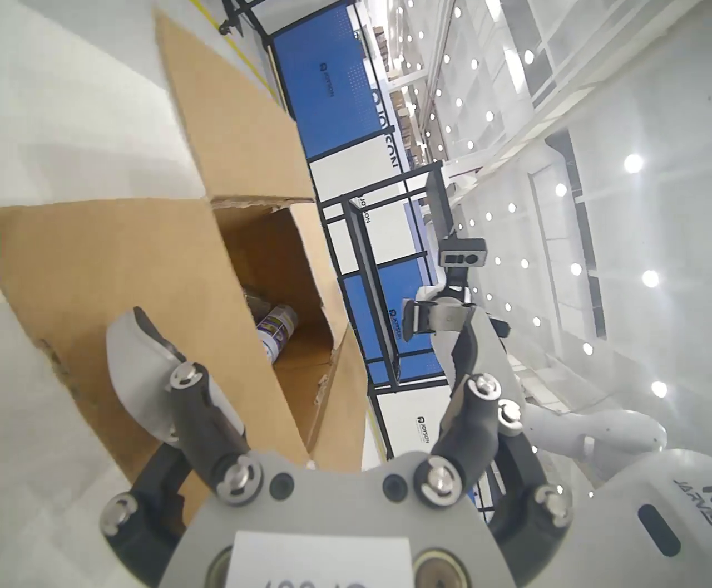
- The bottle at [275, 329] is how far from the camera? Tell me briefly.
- The distance from the camera to the bottle at [275, 329] is 42.2 cm.
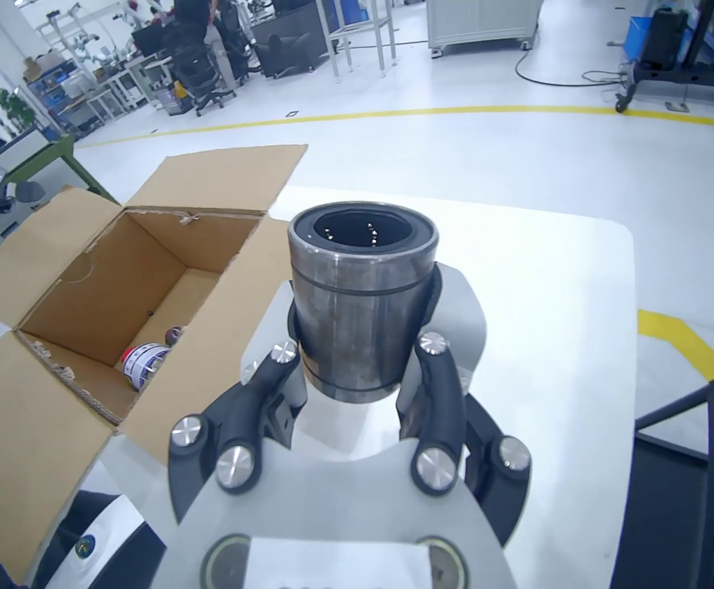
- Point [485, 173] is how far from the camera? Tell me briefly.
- The distance from the camera to point [485, 173] is 146.1 cm.
